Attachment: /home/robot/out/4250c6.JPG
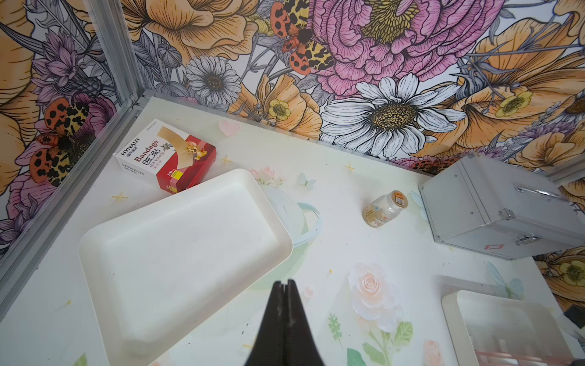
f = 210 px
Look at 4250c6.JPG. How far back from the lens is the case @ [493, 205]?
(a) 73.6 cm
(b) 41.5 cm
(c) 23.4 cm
b
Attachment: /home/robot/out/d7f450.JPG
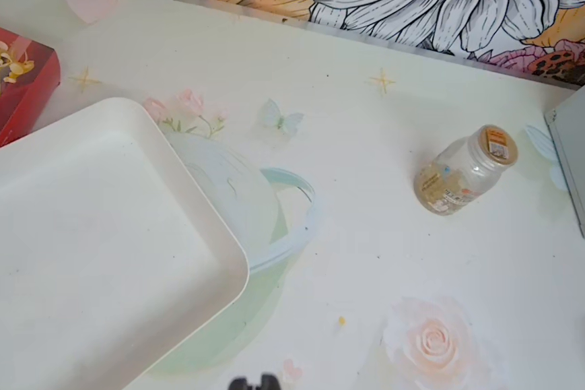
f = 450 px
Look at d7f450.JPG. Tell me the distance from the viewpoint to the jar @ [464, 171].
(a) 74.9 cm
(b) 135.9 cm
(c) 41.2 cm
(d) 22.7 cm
c
